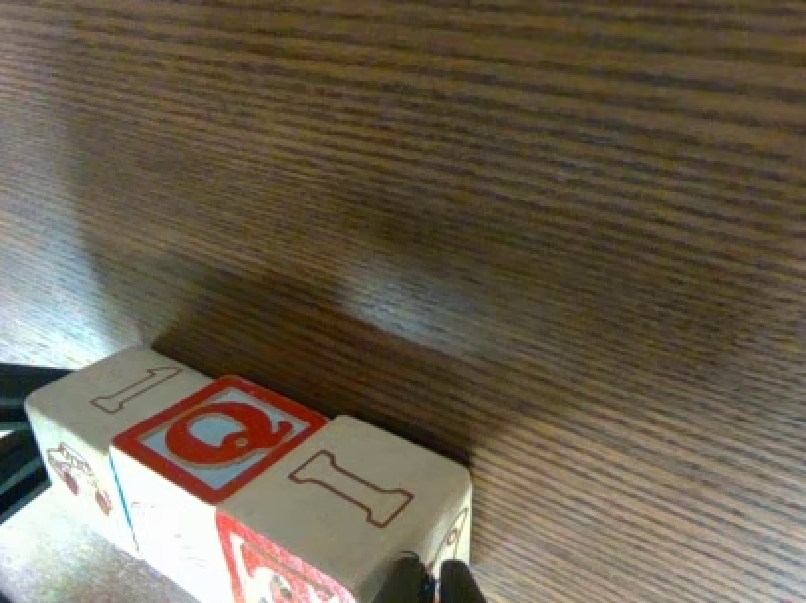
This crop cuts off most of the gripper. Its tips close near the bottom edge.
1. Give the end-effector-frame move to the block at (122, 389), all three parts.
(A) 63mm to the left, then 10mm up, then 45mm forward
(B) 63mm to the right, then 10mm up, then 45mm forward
(A) 63mm to the left, then 10mm up, then 45mm forward
